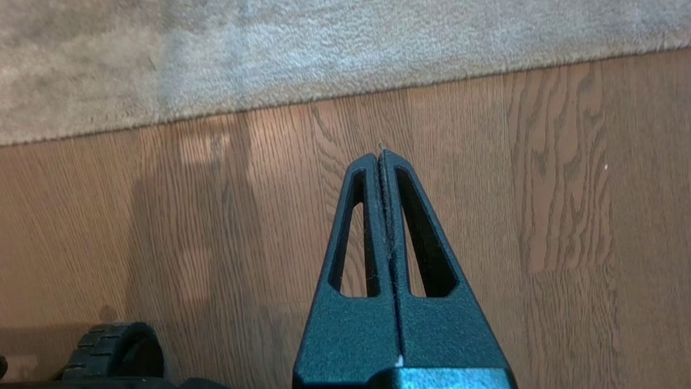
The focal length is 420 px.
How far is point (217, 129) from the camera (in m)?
0.56
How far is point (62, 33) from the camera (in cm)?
54.0
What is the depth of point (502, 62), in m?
0.52
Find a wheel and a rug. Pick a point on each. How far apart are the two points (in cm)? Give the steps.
Wheel: at (119, 352), depth ≈ 49.5 cm
Rug: at (113, 38), depth ≈ 53.8 cm
Difference across the image ≈ 39.4 cm
Depth difference = 53.8 − 49.5 = 4.3 cm
Straight-line distance = √(difference across the image² + depth difference²) = √(39.4² + 4.3²) = 39.6 cm
